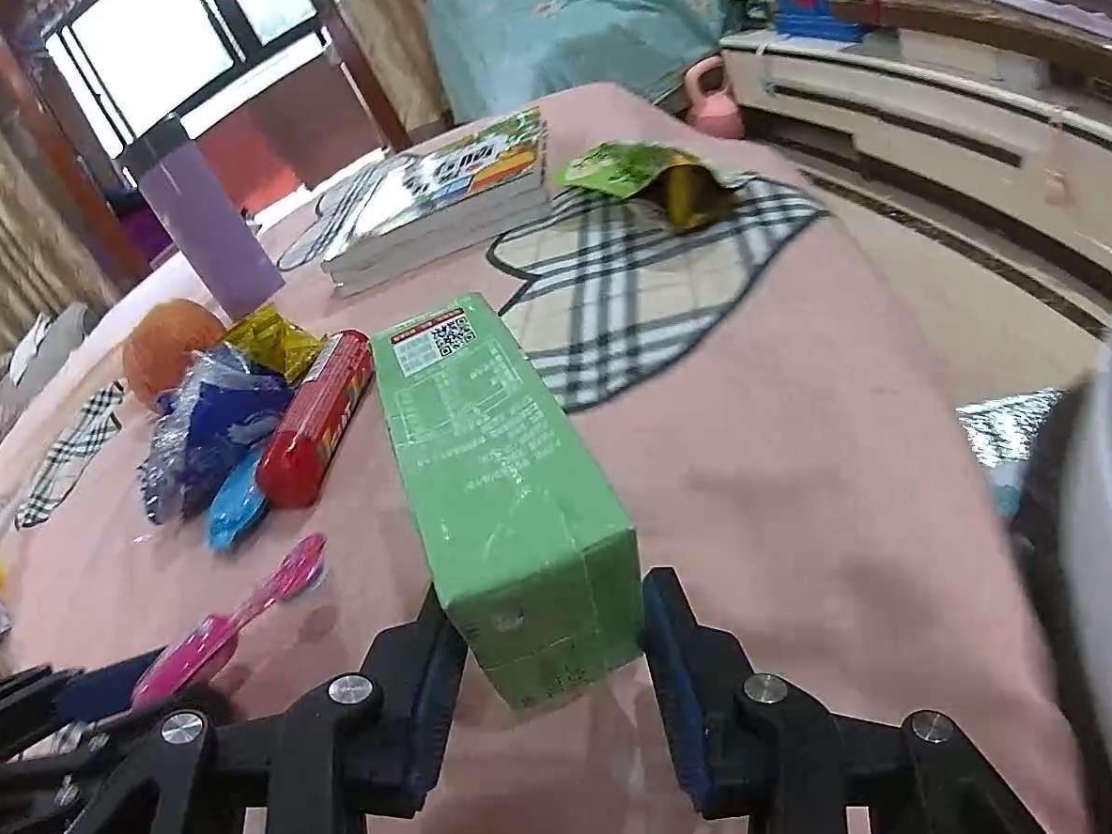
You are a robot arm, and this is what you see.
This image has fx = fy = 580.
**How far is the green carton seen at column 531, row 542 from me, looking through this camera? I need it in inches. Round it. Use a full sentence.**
The green carton seen at column 531, row 542 is at a depth of 3 in.

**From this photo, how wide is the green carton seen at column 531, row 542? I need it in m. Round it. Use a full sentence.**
From the image, the width of the green carton seen at column 531, row 542 is estimated at 0.03 m.

